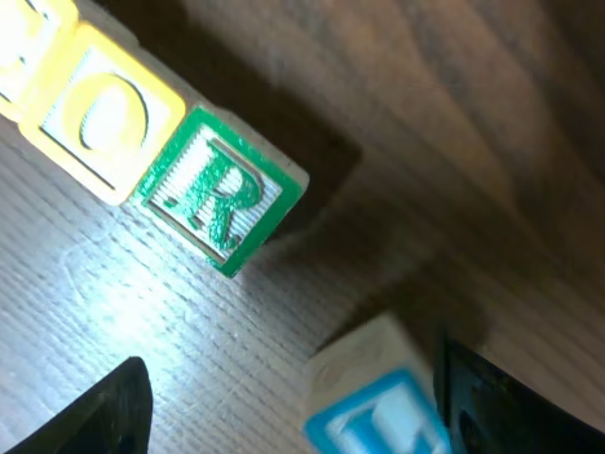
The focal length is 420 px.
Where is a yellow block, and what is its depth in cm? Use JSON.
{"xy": [105, 111], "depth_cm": 9.1}
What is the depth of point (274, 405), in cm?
13.6
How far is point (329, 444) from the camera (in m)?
0.10
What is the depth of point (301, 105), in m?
0.12
